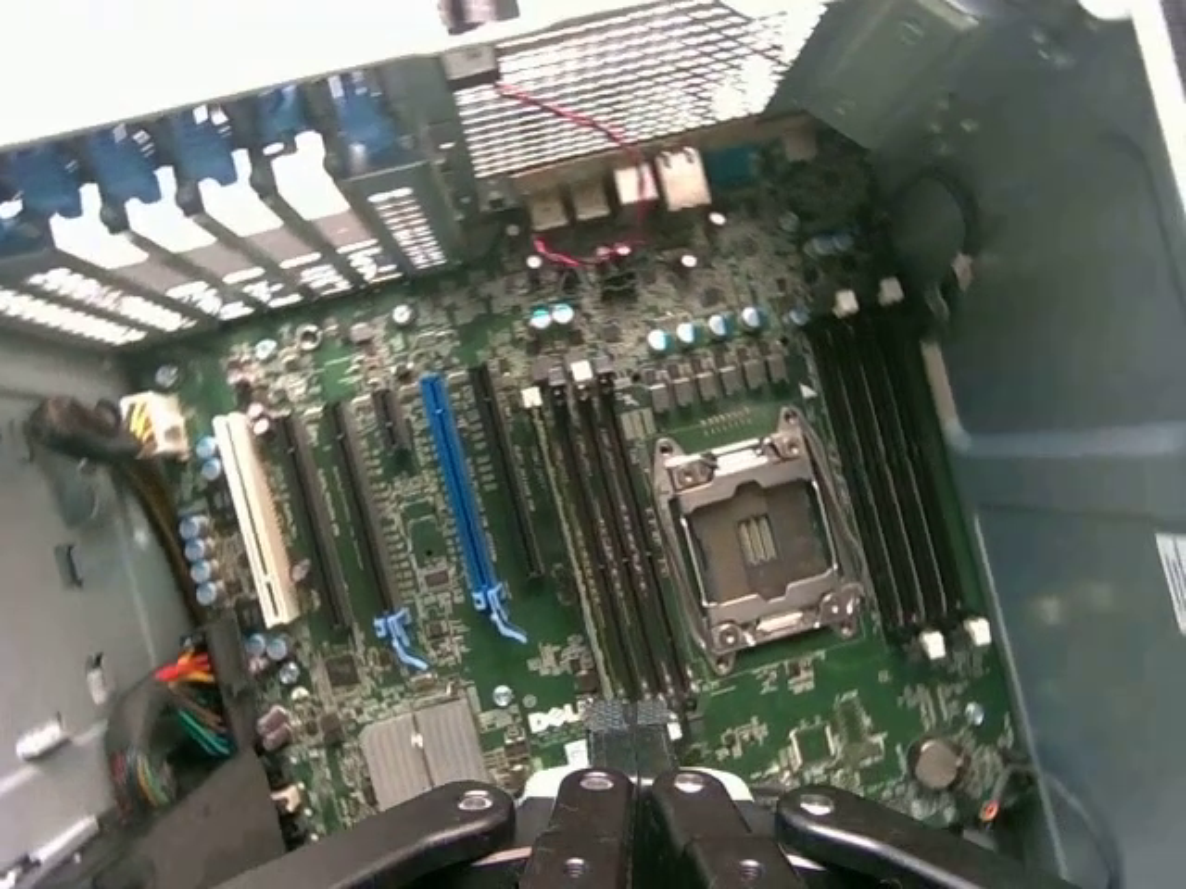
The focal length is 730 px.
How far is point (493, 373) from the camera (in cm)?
31.3
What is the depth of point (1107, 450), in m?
0.234
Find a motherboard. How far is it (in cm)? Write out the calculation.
Location: (529, 489)
Edges: (248, 657), (942, 455)
Apparent span = √((942 − 248)² + (657 − 455)²) = 723 px
Real span ≈ 30.9 cm
Depth = focal length × real span ÷ apparent span = 730 × 30.9 ÷ 723 = 31.2 cm
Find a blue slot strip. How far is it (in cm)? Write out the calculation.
Location: (488, 591)
Edges: (422, 379), (504, 636)
Apparent span = √((504 − 422)² + (636 − 379)²) = 270 px
Real span ≈ 11.1 cm
Depth = focal length × real span ÷ apparent span = 730 × 11.1 ÷ 270 = 30.0 cm
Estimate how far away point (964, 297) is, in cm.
28.7
